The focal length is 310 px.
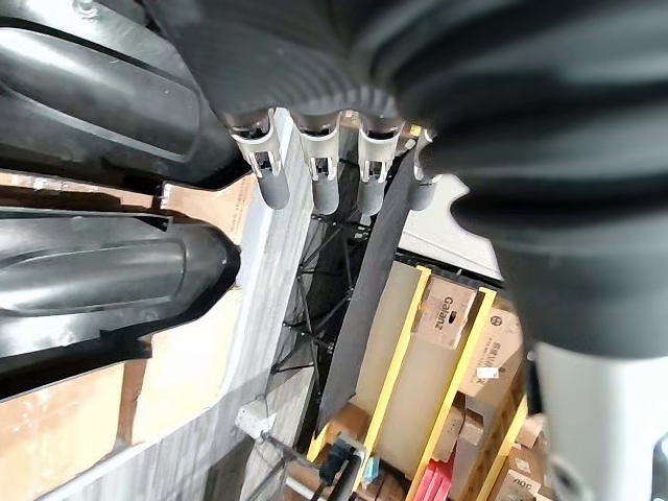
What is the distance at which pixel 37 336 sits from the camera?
0.266 m

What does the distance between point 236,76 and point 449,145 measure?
56mm

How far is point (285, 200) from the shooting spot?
18.3cm

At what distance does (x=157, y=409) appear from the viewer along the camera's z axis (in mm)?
423

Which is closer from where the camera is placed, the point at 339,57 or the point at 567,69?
the point at 567,69

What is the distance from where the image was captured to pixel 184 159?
35.6cm

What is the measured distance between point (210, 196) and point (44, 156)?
0.575ft

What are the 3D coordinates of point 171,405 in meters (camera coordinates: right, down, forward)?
(-0.241, 0.204, 0.445)

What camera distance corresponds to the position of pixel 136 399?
0.393 m

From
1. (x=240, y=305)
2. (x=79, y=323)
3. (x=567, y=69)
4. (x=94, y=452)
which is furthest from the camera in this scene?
(x=240, y=305)

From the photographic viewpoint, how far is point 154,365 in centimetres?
40.0

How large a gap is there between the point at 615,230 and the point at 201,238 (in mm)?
406

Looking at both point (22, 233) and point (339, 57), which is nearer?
point (339, 57)

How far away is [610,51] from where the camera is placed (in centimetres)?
4.1

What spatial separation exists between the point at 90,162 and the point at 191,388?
0.334m

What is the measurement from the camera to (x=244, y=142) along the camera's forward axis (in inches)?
5.15

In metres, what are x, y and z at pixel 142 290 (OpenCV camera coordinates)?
(-0.212, 0.033, 0.335)

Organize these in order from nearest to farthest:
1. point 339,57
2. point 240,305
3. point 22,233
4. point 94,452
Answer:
point 339,57 → point 22,233 → point 94,452 → point 240,305

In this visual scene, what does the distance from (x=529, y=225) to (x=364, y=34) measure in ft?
0.148

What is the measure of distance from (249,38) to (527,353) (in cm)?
9.0

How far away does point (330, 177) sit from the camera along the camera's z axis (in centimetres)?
17.0

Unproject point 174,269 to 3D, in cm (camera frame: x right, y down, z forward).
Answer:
(-19.4, 1.2, 36.4)

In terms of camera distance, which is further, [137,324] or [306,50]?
[137,324]
